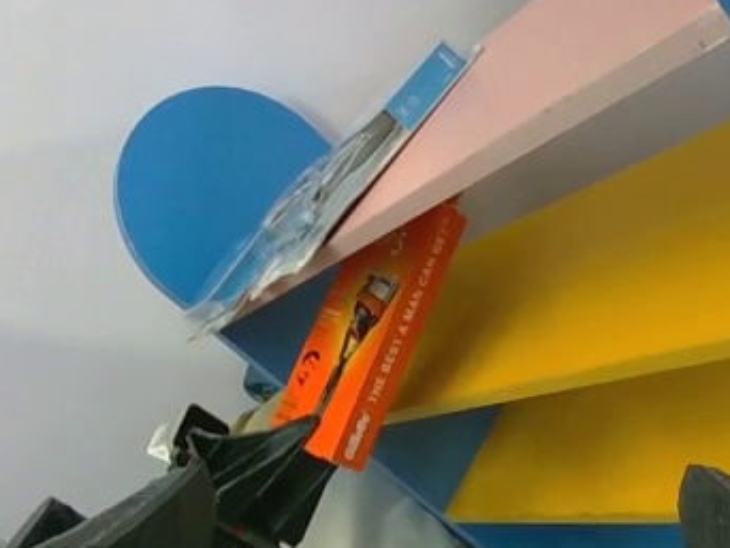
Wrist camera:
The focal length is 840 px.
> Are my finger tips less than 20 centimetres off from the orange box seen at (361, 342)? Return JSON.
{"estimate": false}
